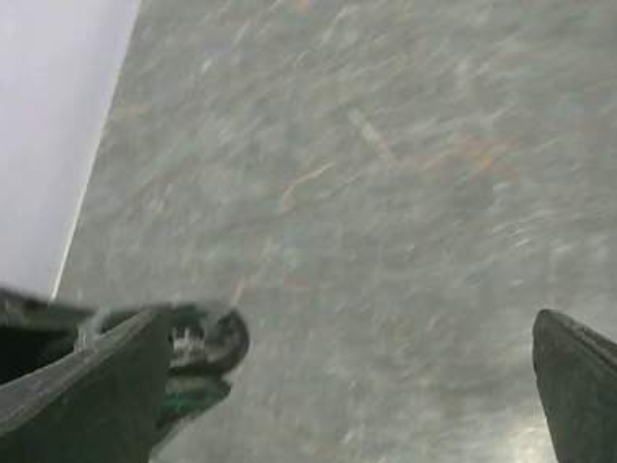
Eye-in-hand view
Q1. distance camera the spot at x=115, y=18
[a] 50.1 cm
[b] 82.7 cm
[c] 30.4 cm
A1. b

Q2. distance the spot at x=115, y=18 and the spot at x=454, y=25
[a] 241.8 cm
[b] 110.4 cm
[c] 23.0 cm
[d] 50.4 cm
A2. d

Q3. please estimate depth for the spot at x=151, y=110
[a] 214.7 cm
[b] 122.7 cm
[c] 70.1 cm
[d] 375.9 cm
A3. c

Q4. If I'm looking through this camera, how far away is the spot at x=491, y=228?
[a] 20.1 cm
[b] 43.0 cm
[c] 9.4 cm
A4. b

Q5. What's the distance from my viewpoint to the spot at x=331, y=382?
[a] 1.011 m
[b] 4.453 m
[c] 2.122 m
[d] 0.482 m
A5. d

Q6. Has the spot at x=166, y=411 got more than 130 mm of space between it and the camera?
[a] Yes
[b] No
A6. a

